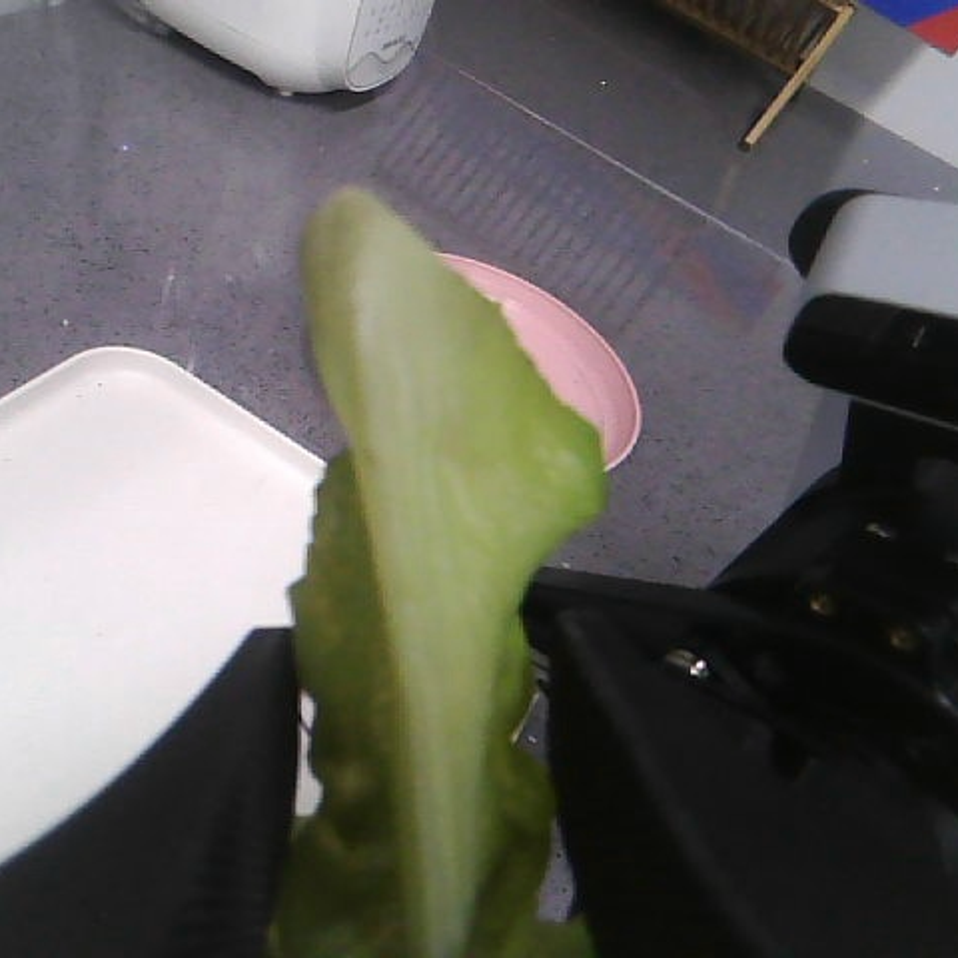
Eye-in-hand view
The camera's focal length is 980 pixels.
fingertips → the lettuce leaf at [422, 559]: 2.5 centimeters.
